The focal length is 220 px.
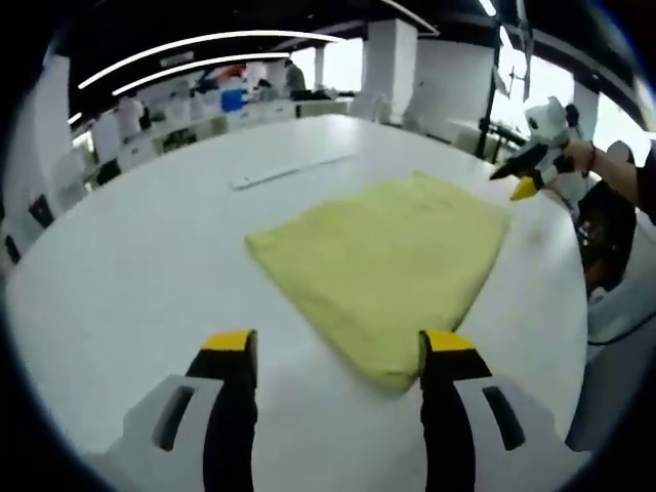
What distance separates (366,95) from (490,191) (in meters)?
2.38

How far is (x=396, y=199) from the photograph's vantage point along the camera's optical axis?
12.77 inches

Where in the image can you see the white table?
(133,265)

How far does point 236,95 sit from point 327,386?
248.7cm

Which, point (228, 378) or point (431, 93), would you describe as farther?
point (431, 93)

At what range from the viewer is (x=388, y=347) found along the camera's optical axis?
0.501 feet

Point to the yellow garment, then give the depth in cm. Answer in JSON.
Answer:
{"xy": [385, 261], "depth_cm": 22.2}

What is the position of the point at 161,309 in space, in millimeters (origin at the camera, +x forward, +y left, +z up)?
(162, 178, -66)

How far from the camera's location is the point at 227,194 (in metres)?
0.34

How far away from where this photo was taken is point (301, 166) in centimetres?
42.6

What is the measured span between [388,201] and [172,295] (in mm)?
311

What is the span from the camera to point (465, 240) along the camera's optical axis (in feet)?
0.85

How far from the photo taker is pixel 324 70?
4.55 metres

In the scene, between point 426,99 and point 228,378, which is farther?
point 426,99

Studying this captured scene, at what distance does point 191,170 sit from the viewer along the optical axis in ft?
1.46

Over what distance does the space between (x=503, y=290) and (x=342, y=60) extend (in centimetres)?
604.8

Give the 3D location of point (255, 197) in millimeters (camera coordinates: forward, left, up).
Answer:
(328, 129, 75)

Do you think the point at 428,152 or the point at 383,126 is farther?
the point at 383,126

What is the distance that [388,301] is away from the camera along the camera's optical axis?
0.19m
